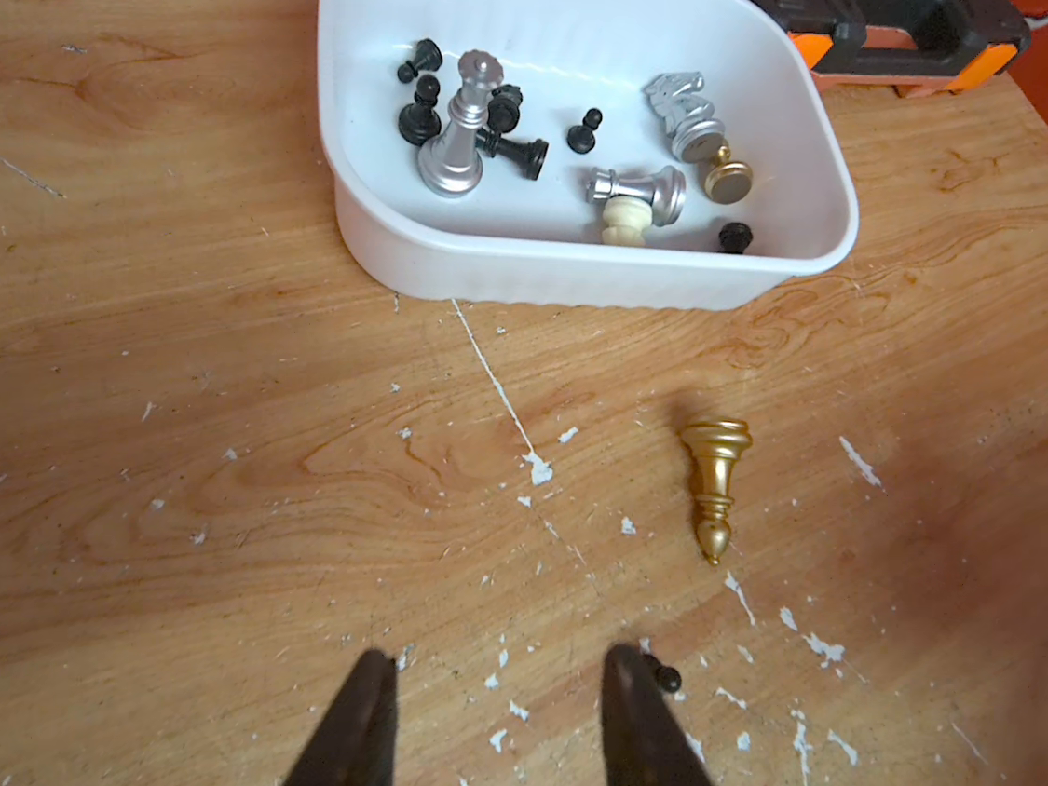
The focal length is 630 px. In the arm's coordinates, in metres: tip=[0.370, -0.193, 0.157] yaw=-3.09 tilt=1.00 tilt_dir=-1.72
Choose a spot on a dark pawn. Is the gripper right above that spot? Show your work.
Dark pawn: pixel (420, 125)
Spot straight below the gripper: (371, 681)
Error right in the image: about 0.000 m
Error up in the image: about 0.219 m
Image right, in the arm's axes = (cos(yaw), sin(yaw)) = (cos(-3.09), sin(-3.09)) = (-0.999, -0.052)
Image up, in the arm's axes = (-sin(yaw), cos(yaw)) = (0.052, -0.999)
Move = error right * image right + error up * image up = 0.000 * (-0.999, -0.052) + 0.219 * (0.052, -0.999) = (0.011, -0.219) m
Target = tip + move = (0.370, -0.193) + (0.011, -0.219) = (0.381, -0.412) m
Length of the move = sqrt(0.011^2 + (-0.219)^2) = 0.219 m
Lined up (within 0.02 m)? 0.219 >= 0.02, so no
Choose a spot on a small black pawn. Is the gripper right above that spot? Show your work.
Small black pawn: pixel (581, 137)
Spot straight below the gripper: (371, 681)
Error right in the image: about 0.086 m
Error up in the image: about 0.240 m
Image right, in the arm's axes = (cos(yaw), sin(yaw)) = (cos(-3.09), sin(-3.09)) = (-0.999, -0.052)
Image up, in the arm's axes = (-sin(yaw), cos(yaw)) = (0.052, -0.999)
Move = error right * image right + error up * image up = 0.086 * (-0.999, -0.052) + 0.240 * (0.052, -0.999) = (-0.073, -0.244) m
Target = tip + move = (0.370, -0.193) + (-0.073, -0.244) = (0.297, -0.437) m
Length of the move = sqrt((-0.073)^2 + (-0.244)^2) = 0.255 m
Lined up (within 0.02 m)? 0.255 >= 0.02, so no
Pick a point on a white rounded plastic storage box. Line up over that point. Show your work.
White rounded plastic storage box: pixel (588, 24)
Spot straight below the gripper: (371, 681)
Error right in the image: about 0.081 m
Error up in the image: about 0.289 m
Image right, in the arm's axes = (cos(yaw), sin(yaw)) = (cos(-3.09), sin(-3.09)) = (-0.999, -0.052)
Image up, in the arm's axes = (-sin(yaw), cos(yaw)) = (0.052, -0.999)
Move = error right * image right + error up * image up = 0.081 * (-0.999, -0.052) + 0.289 * (0.052, -0.999) = (-0.066, -0.293) m
Target = tip + move = (0.370, -0.193) + (-0.066, -0.293) = (0.304, -0.486) m
Length of the move = sqrt((-0.066)^2 + (-0.293)^2) = 0.300 m
Lined up before moving (within 0.02 m)? 0.300 >= 0.02, so no
